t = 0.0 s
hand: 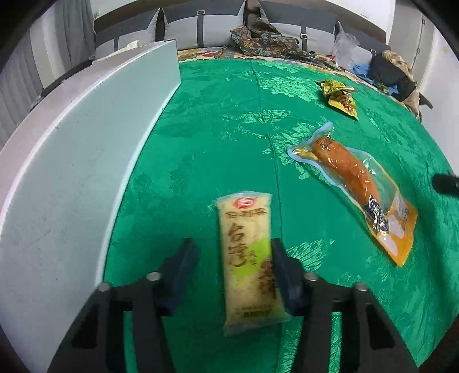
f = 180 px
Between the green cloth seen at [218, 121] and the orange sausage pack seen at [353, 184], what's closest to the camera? It's the orange sausage pack.
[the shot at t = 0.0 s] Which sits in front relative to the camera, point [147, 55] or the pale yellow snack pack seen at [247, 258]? Pretty sure it's the pale yellow snack pack seen at [247, 258].
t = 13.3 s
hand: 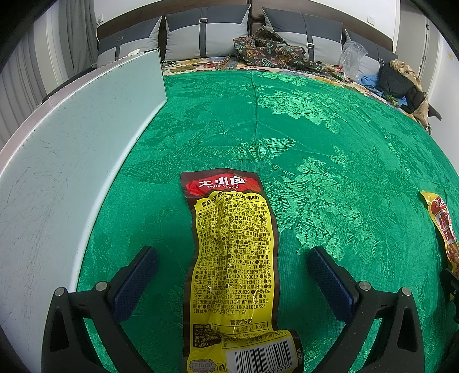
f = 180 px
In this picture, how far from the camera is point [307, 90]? Roughly 296 mm.
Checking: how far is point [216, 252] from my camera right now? It's roughly 98 mm from the lens.
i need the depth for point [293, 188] The camera is 142 mm from point [293, 188].
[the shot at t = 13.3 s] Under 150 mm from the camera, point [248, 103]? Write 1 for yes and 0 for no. 0
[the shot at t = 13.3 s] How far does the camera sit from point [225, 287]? Estimated at 82 mm.
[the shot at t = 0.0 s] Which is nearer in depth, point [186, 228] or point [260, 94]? Point [186, 228], it seems.
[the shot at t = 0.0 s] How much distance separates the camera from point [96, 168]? Around 106 mm.
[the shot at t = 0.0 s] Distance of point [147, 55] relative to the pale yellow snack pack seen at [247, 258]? Just about 238 mm.
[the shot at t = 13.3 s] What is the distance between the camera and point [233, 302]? 78 mm, roughly.
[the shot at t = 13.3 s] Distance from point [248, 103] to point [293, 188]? roughly 168 mm
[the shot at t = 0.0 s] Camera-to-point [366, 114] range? Maybe 256 mm.
